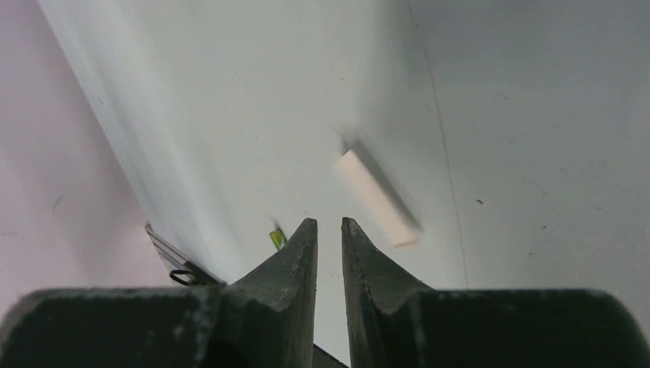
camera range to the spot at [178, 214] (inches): 21
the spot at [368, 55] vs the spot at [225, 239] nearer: spot at [368, 55]
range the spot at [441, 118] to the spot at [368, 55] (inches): 2
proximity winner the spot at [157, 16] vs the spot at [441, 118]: spot at [441, 118]
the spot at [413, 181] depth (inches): 7
